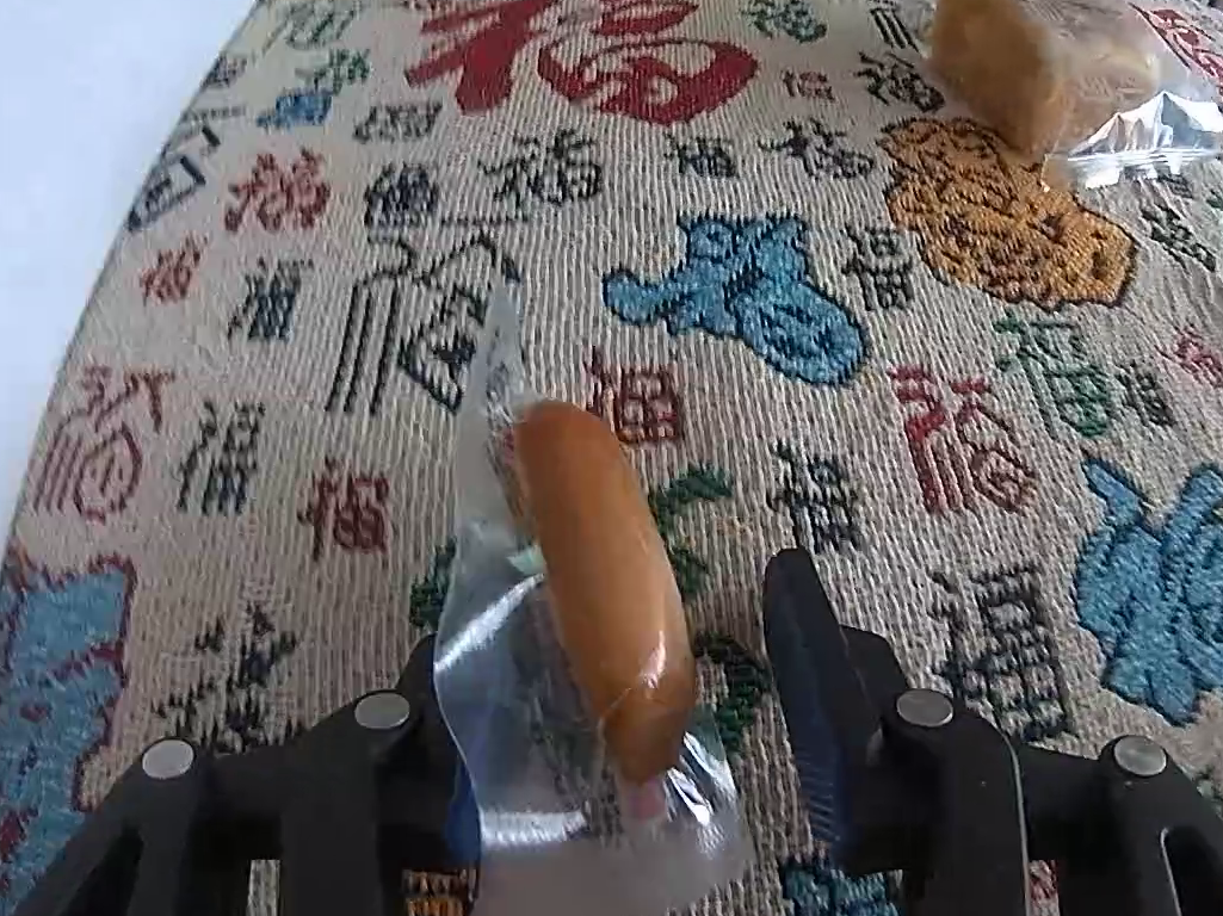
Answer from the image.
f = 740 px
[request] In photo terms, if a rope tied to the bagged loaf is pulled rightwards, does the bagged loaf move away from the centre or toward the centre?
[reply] away from the centre
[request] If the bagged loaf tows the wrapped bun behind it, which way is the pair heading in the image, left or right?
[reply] right
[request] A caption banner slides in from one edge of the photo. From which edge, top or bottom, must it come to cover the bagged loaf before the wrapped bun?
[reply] top
